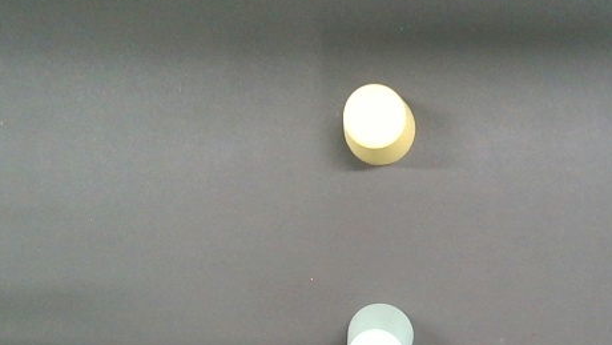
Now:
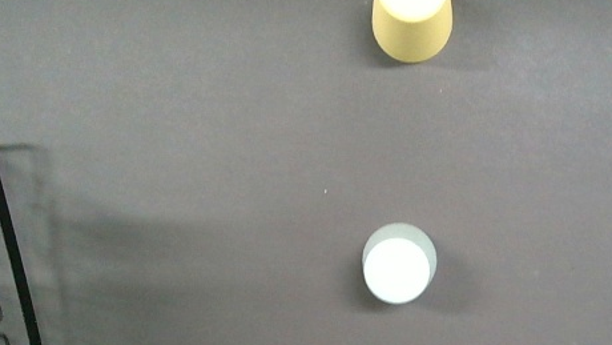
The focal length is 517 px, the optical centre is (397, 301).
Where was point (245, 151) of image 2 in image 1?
[238, 247]
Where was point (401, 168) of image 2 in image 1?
[376, 256]
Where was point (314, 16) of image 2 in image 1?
[293, 128]
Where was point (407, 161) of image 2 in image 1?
[382, 250]
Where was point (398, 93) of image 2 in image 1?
[370, 191]
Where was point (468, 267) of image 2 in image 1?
[441, 337]
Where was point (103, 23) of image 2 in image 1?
[107, 143]
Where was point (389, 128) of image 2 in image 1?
[364, 222]
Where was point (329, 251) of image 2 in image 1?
[317, 329]
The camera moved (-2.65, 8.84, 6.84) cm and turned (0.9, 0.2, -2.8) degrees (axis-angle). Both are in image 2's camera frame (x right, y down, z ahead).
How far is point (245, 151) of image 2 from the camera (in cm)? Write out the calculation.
Match in image 1: (238, 247)
Lens distortion: small
With the camera's turn undone = (238, 247) rotated by (-0.9, -0.2, 2.8) degrees = (239, 247)
Shift in y = 247 - 151 = 96 px
Pixels from centre = 247 - 301 = -54 px
Depth = (focal length * move down - pixels from centre * move ahead) / shift = (517 * 8.84 - (-54) * 6.84) / 96 = (4570.28 - (-369.36)) / 96 = 4939.64 / 96 = 51.5 cm
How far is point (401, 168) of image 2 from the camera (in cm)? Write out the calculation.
Match in image 1: (376, 256)
Lens distortion: small
With the camera's turn undone = (376, 256) rotated by (-0.9, -0.2, 2.8) degrees = (376, 263)
Shift in y = 263 - 168 = 95 px
Pixels from centre = 263 - 301 = -38 px
Depth = (focal length * move down - pixels from centre * move ahead) / shift = (517 * 8.84 - (-38) * 6.84) / 95 = (4570.28 - (-259.92)) / 95 = 4830.2 / 95 = 50.8 cm
